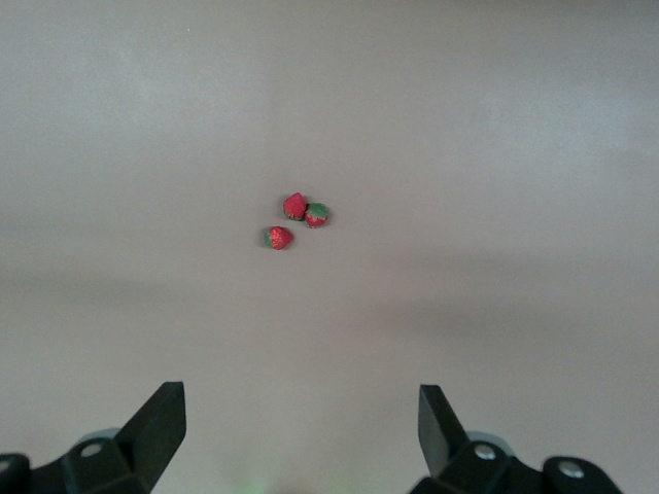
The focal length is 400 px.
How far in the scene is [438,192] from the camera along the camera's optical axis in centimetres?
55.3

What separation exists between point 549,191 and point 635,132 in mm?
137

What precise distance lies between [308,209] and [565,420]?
54.0 cm

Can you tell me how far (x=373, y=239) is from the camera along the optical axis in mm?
567

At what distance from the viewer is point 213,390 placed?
0.62 metres

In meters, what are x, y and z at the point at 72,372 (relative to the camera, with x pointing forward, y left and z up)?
(0.604, 0.398, -0.189)

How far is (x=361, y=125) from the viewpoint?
0.53m

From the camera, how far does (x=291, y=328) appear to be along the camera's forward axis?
596mm

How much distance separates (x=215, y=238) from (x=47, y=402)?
383 millimetres

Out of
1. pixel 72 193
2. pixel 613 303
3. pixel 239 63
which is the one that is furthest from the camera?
pixel 613 303

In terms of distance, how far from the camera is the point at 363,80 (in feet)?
1.70

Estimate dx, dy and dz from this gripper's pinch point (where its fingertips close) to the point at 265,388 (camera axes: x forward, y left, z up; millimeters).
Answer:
(455, 93, -158)

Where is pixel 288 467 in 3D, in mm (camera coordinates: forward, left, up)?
(655, 72, -363)

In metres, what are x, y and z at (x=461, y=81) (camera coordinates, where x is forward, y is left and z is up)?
(0.519, -0.170, 0.219)

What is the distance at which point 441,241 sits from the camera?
0.57m

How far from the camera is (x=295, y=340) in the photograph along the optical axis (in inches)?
23.62

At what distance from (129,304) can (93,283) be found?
0.06 meters

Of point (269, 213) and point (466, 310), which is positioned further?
point (466, 310)

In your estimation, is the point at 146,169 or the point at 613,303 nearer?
the point at 146,169

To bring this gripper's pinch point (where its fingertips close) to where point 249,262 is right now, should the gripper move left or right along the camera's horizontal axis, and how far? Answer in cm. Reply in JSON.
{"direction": "left", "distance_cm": 10.7}

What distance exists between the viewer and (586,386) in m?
0.63

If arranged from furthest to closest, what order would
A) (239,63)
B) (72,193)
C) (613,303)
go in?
(613,303)
(72,193)
(239,63)

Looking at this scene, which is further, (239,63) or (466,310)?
(466,310)

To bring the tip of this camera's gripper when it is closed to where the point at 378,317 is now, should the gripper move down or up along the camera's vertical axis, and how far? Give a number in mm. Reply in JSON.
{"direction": "down", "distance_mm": 43}

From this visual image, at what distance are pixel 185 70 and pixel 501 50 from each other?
40.9cm

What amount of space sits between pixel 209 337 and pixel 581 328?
56.6cm

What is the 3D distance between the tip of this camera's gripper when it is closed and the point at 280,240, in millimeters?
394
